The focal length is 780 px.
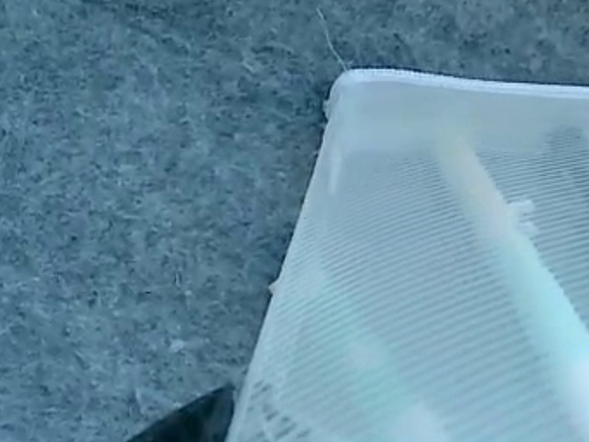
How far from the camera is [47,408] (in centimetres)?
26.8

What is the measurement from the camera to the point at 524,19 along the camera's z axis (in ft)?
0.90

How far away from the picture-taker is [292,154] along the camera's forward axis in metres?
0.27

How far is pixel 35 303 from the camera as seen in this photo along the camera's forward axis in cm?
26.9

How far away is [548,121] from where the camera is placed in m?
0.28

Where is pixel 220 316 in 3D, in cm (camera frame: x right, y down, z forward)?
(-2.6, 3.3, 27.0)

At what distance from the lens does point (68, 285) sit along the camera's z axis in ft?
0.89

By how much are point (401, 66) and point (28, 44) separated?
12.8 cm

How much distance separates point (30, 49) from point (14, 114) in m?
0.02

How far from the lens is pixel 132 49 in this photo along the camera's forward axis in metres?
0.27

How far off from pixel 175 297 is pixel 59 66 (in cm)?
8.9

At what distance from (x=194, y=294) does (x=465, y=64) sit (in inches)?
4.77

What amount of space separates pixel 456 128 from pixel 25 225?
0.15 meters

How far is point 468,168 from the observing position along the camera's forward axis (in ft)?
0.89

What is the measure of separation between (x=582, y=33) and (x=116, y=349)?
192mm

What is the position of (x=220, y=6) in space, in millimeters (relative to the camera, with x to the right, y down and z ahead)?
(-25, -73, 274)

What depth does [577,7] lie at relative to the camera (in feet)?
0.91

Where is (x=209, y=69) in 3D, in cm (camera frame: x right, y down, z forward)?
(-2.9, -5.1, 27.3)
